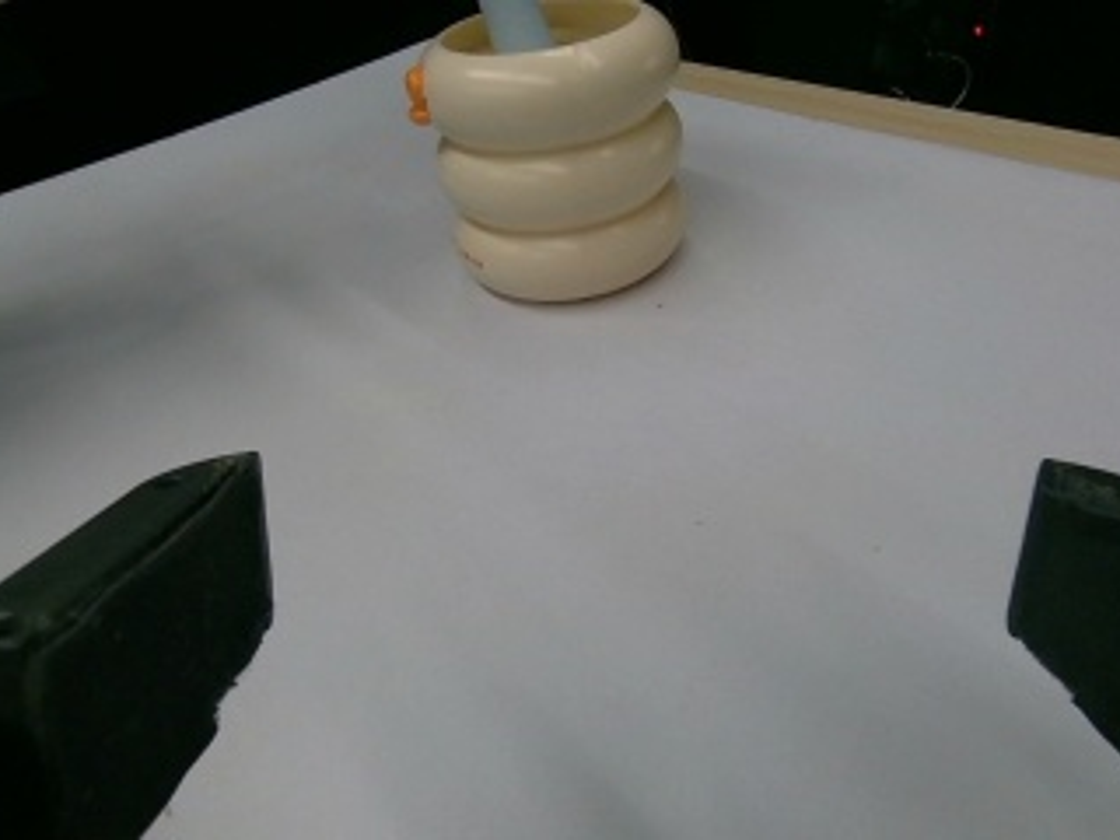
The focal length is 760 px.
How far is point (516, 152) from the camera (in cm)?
28.0
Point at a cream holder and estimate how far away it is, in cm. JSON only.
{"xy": [554, 120], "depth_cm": 26.9}
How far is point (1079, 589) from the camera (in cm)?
7.7
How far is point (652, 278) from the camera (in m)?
0.331
